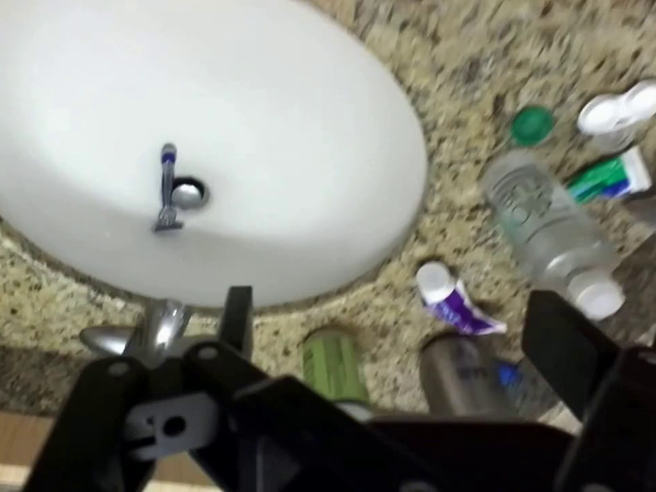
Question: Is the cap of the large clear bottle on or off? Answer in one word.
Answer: On

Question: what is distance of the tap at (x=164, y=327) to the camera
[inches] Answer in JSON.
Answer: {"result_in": 17.4}

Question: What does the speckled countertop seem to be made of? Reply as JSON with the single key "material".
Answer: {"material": "granite"}

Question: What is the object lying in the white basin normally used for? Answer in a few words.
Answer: Shaving hair

